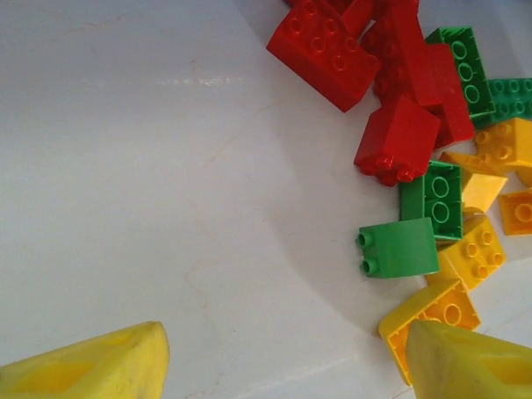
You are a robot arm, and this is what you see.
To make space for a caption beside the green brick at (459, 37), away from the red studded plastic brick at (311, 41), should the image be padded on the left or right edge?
Right
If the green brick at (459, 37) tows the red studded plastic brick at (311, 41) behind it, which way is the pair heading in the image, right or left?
Right
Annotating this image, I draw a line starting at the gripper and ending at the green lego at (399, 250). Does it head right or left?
Right
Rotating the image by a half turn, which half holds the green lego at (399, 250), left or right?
Left
